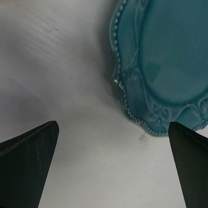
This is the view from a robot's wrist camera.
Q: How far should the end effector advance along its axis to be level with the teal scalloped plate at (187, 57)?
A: Estimated 79mm.
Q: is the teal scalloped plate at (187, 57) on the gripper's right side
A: Yes
